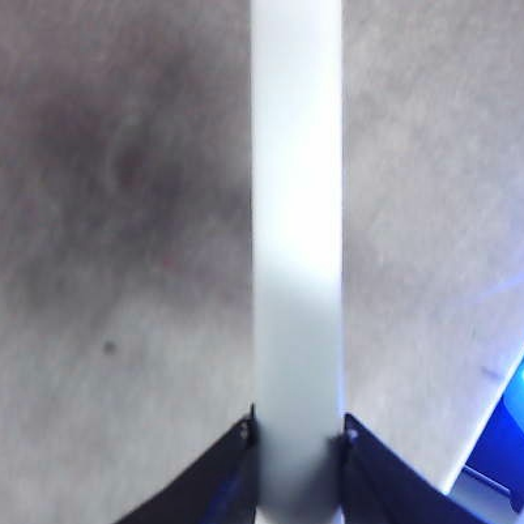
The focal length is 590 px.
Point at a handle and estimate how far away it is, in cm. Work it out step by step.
Location: (298, 235)
Endpoints: (254, 267), (342, 266)
Apparent span = √((342 - 254)² + (267 - 266)²) = 88 px
Actual span ≈ 1.7 cm
Distance = focal length × actual span / apparent span = 590 × 1.7 / 88 = 11.4 cm
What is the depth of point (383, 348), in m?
0.24
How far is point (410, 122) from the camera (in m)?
0.24
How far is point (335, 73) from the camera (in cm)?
10.9
